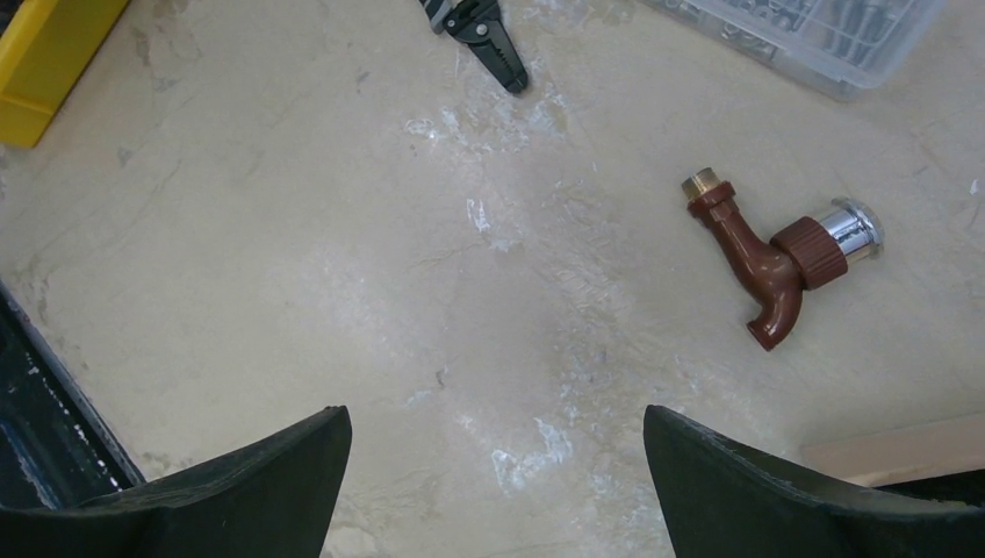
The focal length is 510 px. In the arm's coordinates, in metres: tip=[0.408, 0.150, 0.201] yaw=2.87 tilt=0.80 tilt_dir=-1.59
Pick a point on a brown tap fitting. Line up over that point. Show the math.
Brown tap fitting: at (781, 267)
Going straight down, the gripper lands at: (567, 348)
Gap right in the image ≈ 0.121 m
Gap up in the image ≈ 0.049 m
Image right, in the arm's axes = (cos(yaw), sin(yaw)) = (cos(2.87), sin(2.87)) = (-0.963, 0.268)
Image up, in the arm's axes = (-sin(yaw), cos(yaw)) = (-0.268, -0.963)
Move = gap right × image right + gap up × image up = 0.121 × (-0.963, 0.268) + 0.049 × (-0.268, -0.963) = (-0.130, -0.015) m
Goal = tip + move = (0.408, 0.150) + (-0.130, -0.015) = (0.278, 0.135) m
Distance to move = √((-0.130)² + (-0.015)²) = 0.131 m
Lined up before the move (within 0.02 m)? 0.131 ≥ 0.02, so no
